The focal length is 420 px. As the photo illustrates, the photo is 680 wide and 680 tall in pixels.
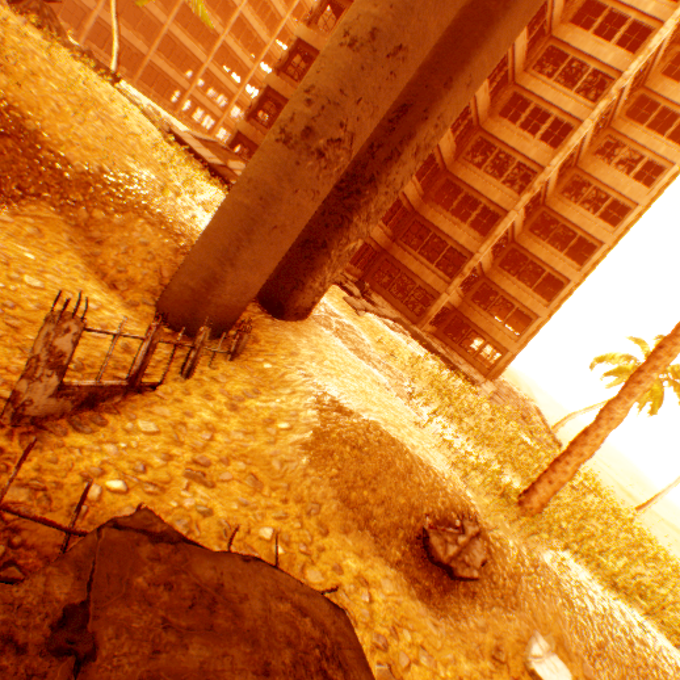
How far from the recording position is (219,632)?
10.5 ft

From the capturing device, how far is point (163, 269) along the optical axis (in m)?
10.5

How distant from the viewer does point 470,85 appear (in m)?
10.5

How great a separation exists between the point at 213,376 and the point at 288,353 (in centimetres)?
244

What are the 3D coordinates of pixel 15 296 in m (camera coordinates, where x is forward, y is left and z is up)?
(6.69, 4.89, 0.65)

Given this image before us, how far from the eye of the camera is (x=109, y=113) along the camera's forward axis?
12298mm

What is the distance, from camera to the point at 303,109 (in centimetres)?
802

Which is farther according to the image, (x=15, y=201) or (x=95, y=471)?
(x=15, y=201)

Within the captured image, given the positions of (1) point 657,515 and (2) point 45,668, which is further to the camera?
(1) point 657,515

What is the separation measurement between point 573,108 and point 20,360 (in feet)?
90.9

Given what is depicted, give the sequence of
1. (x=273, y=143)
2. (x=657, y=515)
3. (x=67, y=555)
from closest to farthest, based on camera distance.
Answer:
(x=67, y=555), (x=273, y=143), (x=657, y=515)

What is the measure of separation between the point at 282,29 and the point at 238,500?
5814 cm

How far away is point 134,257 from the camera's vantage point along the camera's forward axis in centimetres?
1020

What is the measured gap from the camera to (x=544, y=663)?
6276 millimetres

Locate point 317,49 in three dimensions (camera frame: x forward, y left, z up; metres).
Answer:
(23.79, 1.18, 15.95)

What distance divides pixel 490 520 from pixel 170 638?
21.8ft

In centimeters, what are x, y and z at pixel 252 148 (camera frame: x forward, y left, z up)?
(2531, 502, 1113)

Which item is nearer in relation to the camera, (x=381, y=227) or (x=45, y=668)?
(x=45, y=668)

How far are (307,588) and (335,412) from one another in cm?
432

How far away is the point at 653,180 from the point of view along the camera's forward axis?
93.3 feet

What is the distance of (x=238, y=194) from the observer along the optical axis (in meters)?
8.49

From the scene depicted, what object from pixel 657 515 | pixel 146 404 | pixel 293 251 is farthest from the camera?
pixel 657 515

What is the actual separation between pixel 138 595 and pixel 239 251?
656 centimetres
